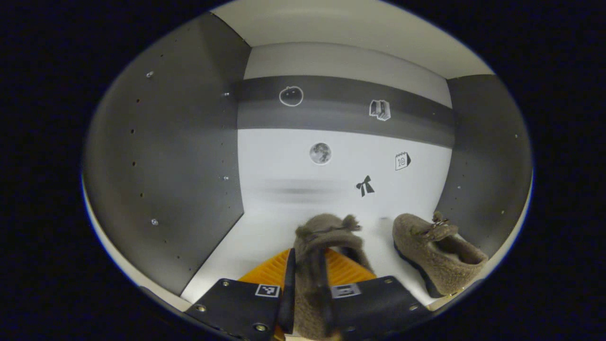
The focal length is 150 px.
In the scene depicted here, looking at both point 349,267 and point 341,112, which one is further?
point 341,112

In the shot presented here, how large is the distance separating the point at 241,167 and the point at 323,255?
0.261m

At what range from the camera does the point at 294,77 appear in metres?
0.245

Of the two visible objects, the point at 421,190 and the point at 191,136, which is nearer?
the point at 191,136

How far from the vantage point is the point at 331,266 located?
0.322ft

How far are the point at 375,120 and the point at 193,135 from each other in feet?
1.052

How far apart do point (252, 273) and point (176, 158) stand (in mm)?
159

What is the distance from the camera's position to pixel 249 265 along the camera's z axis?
0.191 meters

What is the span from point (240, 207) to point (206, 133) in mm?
212

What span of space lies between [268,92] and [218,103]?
10.7cm

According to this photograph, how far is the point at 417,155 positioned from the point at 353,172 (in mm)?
171

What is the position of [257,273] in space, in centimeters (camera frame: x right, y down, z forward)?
(-3.3, 8.4, 8.4)

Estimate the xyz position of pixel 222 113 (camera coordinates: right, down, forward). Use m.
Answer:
(-0.137, -0.115, 0.215)

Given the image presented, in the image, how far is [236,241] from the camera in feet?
0.796

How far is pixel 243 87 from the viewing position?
0.814ft

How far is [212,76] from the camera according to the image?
152 millimetres

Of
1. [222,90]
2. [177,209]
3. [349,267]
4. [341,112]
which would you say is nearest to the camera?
[349,267]

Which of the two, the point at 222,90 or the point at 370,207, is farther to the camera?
the point at 370,207

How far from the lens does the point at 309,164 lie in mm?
304

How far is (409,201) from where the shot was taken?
0.312 m

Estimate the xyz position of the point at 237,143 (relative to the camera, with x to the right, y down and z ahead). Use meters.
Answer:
(-0.134, -0.068, 0.288)

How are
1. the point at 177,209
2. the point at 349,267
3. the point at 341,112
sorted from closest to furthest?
1. the point at 349,267
2. the point at 177,209
3. the point at 341,112

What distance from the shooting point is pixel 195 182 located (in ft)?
0.566
